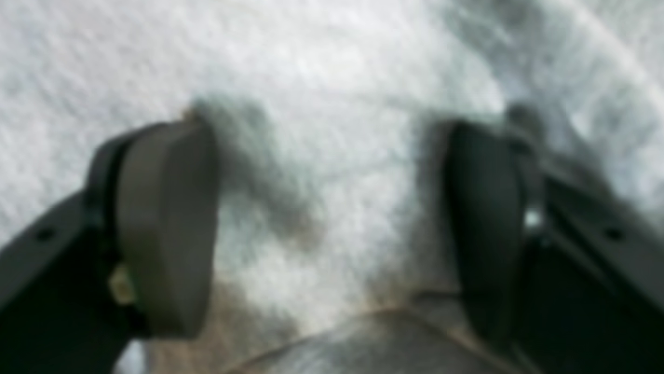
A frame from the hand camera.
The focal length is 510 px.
How far does the camera sit from point 631,4? Use a full sentence.
Answer: Point 631,4 sits 105mm from the camera.
How far away from the viewer does point 358,338 sit? Use a full sentence.
Answer: Measured from the camera, point 358,338 is 111mm away.
which one closer to camera, point 417,145 or point 648,356? Use a full sentence.
Answer: Looking at point 417,145 and point 648,356, the camera sits closer to point 648,356.
Report the point-to-point distance between point 358,338 and point 399,69. Use a full sentence.
Answer: The Euclidean distance from point 358,338 to point 399,69 measures 58mm.
camera to point 462,175 distance pls
Use a full sentence.
Answer: Point 462,175 appears at a camera distance of 93mm.
In the actual world, point 462,175 is how far from point 230,232? Use a full sentence.
Answer: As the crow flies, point 462,175 to point 230,232 is 52mm.
Say the depth of point 399,69. Use a full sentence.
Answer: Measured from the camera, point 399,69 is 107mm away.
How distant is point 648,356 from point 631,4? Use a full sentence.
Answer: A string stretched from point 631,4 to point 648,356 would measure 75mm.
